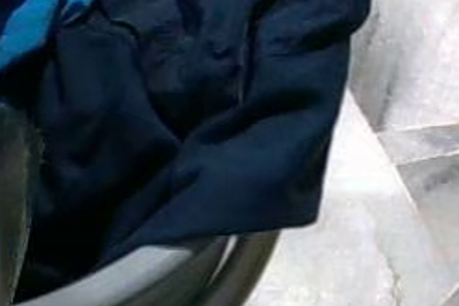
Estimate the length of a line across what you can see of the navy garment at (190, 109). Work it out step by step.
Real span ≈ 12.3 cm
Opposite edges: (43, 72), (328, 144)
Span in the image = sqrt((328 - 43)^2 + (144 - 72)^2) = 294 px
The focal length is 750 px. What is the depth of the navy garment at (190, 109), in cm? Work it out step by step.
Depth = focal length * real span / span in the image = 750 * 12.3 / 294 = 31.4 cm
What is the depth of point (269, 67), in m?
0.30
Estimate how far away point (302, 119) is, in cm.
29.6
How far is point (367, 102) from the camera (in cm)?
104.8
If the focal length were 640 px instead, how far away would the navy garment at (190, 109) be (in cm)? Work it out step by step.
Depth = focal length * real span / span in the image = 640 * 12.3 / 294 = 26.8 cm
